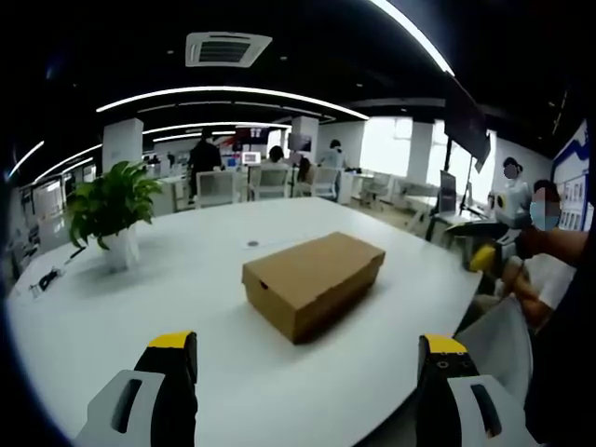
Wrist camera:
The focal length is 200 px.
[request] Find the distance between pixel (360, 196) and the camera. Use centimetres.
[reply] 461.7 cm.
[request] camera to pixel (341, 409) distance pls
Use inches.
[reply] 8.0 in.
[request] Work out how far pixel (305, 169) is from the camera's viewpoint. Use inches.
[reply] 129.6 in.
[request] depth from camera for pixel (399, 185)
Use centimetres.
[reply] 419.3 cm.
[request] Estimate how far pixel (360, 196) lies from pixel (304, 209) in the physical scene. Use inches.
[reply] 153.5 in.
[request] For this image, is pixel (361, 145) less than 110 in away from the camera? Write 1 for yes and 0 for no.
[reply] 0
